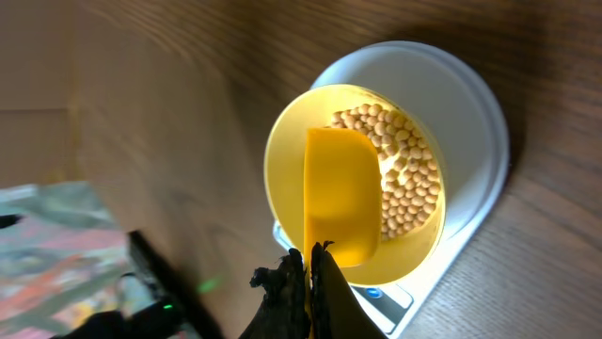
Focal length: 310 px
- camera to the point at (44,268) distance pls
Give it in cm. Use a full sentence.
- From the viewpoint of this photo, the point at (44,268) is 90.3 cm away.
- So how far away from us is the point at (571,74) in this picture? Give it in cm. Use a full sentence.
- The point at (571,74) is at a depth of 16.4 cm.
- Where along the depth axis is the point at (239,15), counting from the camera? Give it in cm. Use a full sentence.
- The picture puts the point at (239,15) at a depth of 32.0 cm.
